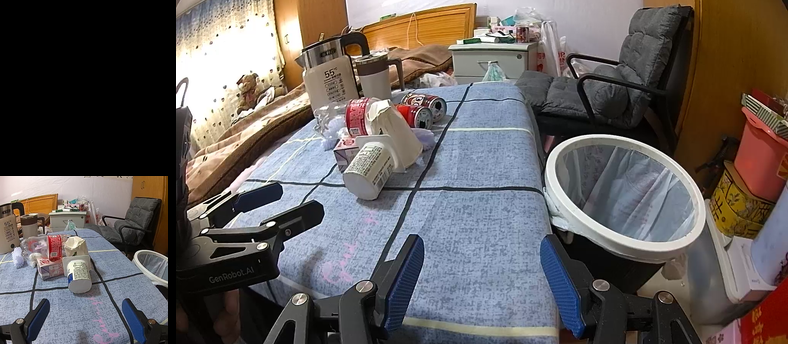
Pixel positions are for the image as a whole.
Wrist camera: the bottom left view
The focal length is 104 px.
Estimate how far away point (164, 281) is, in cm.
25.0
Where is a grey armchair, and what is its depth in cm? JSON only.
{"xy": [134, 222], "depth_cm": 74.7}
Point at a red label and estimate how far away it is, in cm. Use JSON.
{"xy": [54, 247], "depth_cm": 22.7}
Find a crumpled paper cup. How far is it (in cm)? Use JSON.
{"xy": [76, 246], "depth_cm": 22.2}
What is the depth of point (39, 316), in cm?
8.2
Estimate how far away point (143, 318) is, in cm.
7.2
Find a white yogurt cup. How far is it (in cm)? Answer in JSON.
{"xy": [79, 275], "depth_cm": 19.3}
